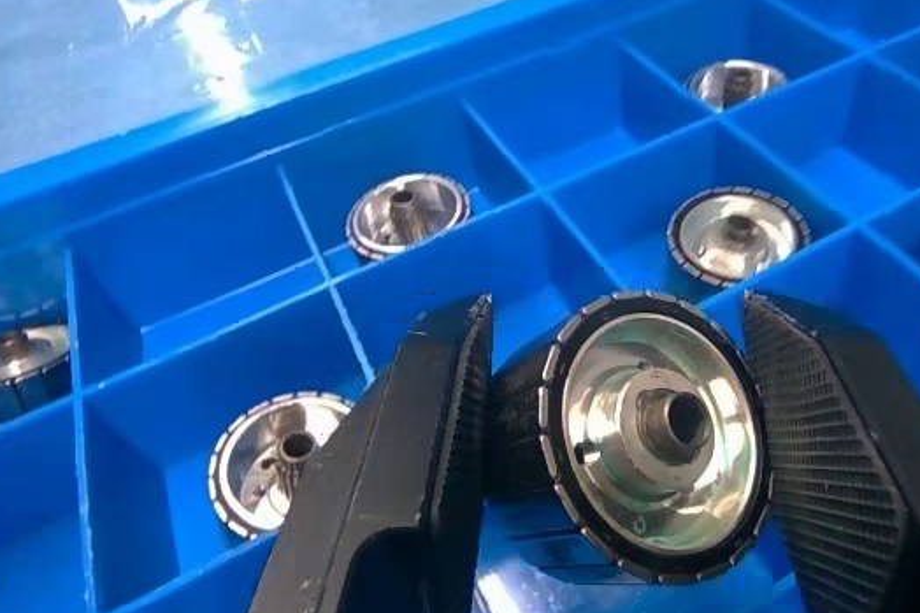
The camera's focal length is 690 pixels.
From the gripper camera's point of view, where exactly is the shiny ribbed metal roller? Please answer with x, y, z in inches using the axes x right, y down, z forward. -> (0.4, 1.0, 3.0)
